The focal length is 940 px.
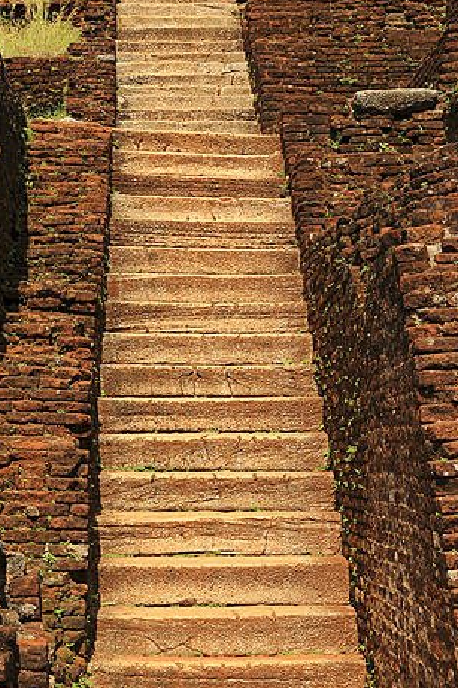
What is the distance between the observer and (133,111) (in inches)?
425

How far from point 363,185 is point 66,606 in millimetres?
5088

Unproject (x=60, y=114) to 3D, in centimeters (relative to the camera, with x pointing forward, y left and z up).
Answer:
(1037, 183, 248)

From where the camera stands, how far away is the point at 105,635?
5.84 m

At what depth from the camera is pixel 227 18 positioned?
12967 mm

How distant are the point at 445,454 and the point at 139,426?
10.8ft

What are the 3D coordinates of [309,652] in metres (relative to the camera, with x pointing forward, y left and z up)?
(5.88, -0.51, -1.97)

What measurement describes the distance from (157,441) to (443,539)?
3.15 m

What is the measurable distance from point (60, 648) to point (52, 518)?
2.67ft

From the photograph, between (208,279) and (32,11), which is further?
(32,11)

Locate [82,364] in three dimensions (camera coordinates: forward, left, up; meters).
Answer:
(6.58, 1.02, -0.15)

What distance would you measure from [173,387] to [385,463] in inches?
101

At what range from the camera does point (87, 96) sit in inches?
416

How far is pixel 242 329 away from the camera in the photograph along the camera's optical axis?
26.3 ft

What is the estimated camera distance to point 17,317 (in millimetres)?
6928

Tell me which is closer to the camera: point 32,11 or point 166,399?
point 166,399

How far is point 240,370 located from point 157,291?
120 centimetres

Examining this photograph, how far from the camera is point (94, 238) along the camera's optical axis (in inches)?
323

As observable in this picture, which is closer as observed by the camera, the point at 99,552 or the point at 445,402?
the point at 445,402

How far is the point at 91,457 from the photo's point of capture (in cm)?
671

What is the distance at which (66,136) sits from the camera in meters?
8.78

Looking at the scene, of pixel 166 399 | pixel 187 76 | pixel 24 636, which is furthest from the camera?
pixel 187 76

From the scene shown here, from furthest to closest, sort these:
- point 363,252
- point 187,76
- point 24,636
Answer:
1. point 187,76
2. point 363,252
3. point 24,636
